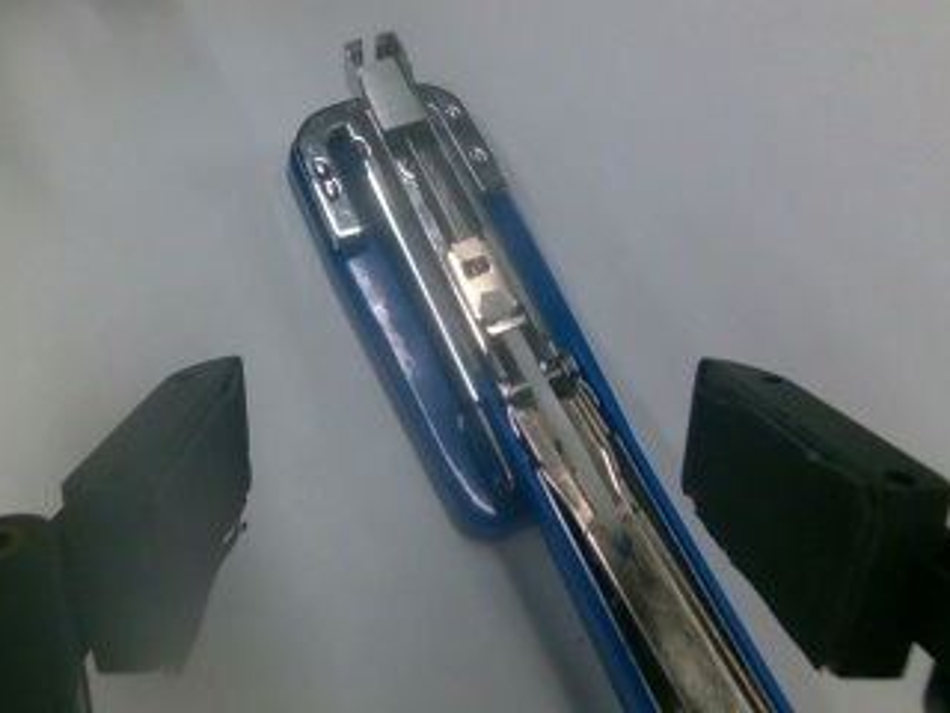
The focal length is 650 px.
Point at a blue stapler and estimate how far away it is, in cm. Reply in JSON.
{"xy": [446, 286], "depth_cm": 15.6}
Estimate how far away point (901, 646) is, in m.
0.068
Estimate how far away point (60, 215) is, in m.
0.195
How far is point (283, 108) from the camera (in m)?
0.214
